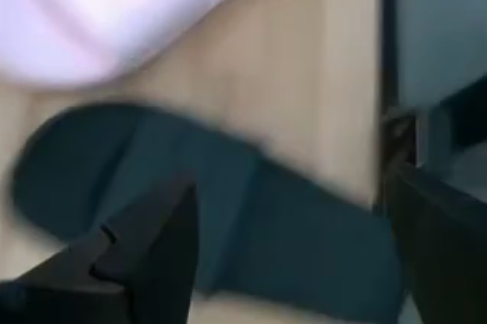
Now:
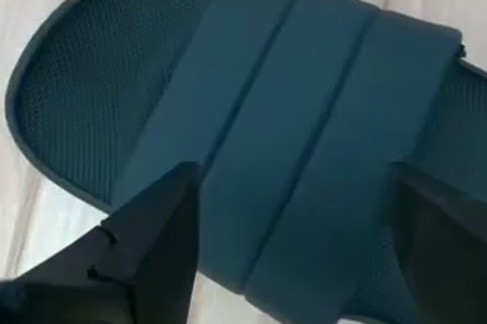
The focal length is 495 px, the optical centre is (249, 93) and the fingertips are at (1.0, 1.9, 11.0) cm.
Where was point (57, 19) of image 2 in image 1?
[43, 133]
